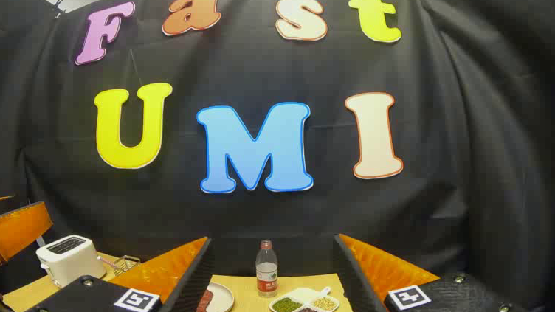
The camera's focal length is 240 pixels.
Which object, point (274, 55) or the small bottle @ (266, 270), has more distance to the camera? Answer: point (274, 55)
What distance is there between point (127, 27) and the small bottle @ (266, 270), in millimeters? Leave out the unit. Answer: 1083
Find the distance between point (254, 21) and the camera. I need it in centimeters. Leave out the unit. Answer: 68.6
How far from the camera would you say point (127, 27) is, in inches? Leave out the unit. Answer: 26.0
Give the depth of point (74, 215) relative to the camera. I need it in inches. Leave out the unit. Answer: 24.2
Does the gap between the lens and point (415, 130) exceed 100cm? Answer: No.
